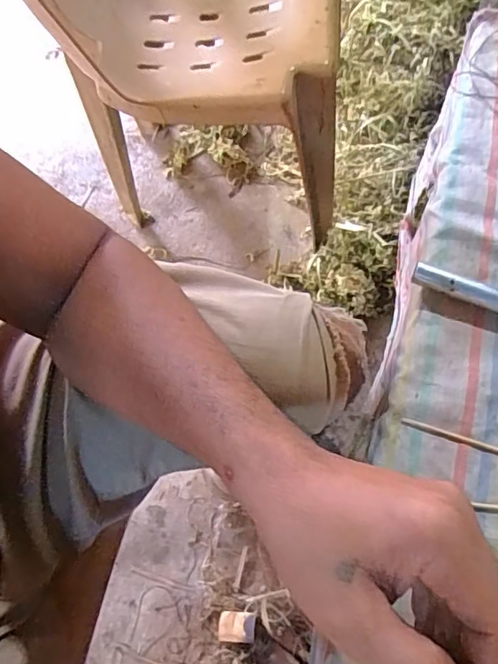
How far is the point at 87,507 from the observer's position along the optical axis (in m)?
0.44

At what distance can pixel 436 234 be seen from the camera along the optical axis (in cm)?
44.3

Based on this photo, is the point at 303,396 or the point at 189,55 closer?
the point at 303,396

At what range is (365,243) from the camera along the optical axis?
3.142 ft

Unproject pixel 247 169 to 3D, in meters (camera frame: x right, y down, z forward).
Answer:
(-0.003, -0.341, 1.135)

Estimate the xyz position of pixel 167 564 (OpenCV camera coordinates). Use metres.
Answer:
(-0.133, 0.382, 0.875)

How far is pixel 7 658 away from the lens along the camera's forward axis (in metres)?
0.42

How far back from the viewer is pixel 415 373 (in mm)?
402

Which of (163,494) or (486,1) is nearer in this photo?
(486,1)

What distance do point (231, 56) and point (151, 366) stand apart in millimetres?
610

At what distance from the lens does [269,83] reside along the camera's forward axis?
714 millimetres

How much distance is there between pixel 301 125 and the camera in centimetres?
75.6

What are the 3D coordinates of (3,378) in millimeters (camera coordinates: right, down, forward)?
(-193, 38, 433)

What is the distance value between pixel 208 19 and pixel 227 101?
19.4cm

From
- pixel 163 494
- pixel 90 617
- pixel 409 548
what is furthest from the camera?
pixel 163 494

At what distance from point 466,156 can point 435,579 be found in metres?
0.39

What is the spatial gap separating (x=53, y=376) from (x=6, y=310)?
0.07 m

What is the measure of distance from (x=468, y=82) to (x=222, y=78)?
36.6 cm

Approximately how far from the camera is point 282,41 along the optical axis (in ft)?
2.42

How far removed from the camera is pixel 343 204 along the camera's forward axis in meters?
1.00

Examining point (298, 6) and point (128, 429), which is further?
point (298, 6)

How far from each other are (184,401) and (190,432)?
0.02 m

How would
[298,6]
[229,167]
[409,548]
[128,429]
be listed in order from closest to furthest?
1. [409,548]
2. [128,429]
3. [298,6]
4. [229,167]
